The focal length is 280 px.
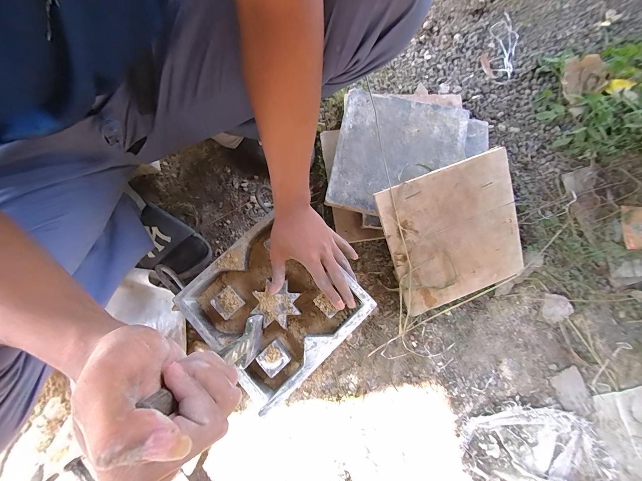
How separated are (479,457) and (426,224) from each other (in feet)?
1.384

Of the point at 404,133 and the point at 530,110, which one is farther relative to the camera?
the point at 530,110

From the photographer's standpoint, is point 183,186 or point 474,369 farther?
point 183,186

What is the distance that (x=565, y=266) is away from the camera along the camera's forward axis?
558 mm

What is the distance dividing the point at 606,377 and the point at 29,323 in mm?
828

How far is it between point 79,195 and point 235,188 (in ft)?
0.954

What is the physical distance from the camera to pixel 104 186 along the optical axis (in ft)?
1.261

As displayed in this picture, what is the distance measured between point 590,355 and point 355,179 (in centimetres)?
55.9

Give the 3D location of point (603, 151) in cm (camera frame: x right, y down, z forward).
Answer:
(57.9, -18.4, 57.2)

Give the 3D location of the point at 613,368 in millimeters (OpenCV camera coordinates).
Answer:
(551, 240, 524)

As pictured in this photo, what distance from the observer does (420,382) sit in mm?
532

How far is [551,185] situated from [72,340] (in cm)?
79.7

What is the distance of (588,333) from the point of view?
0.539 m

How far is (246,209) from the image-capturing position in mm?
608

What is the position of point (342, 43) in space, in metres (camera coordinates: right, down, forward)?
(0.023, -0.207, 0.293)

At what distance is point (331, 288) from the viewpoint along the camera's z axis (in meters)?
0.424

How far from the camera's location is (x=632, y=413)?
20.11 inches

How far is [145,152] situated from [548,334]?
0.783 meters

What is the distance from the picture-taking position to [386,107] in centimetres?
56.8

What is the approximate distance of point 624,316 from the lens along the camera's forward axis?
1.787 ft

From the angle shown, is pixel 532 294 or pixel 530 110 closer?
pixel 532 294
